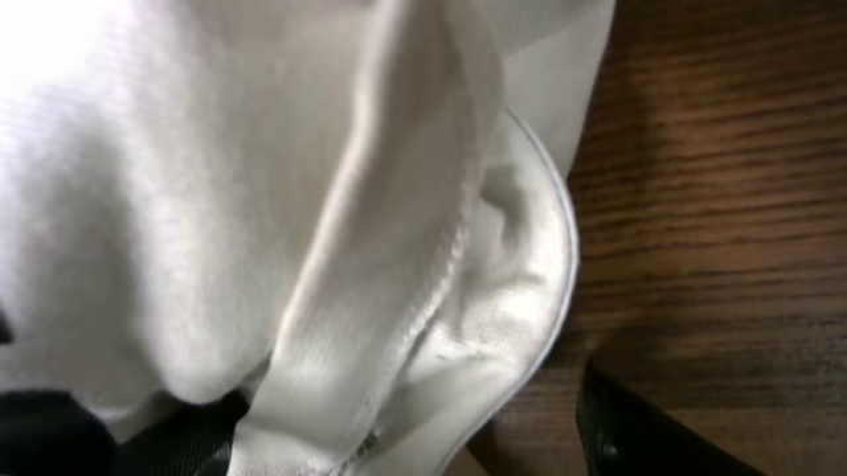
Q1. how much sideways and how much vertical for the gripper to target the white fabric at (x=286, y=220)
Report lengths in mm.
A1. 23 left, then 42 up

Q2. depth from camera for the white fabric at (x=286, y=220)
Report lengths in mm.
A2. 74

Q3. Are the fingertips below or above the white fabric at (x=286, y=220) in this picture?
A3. below

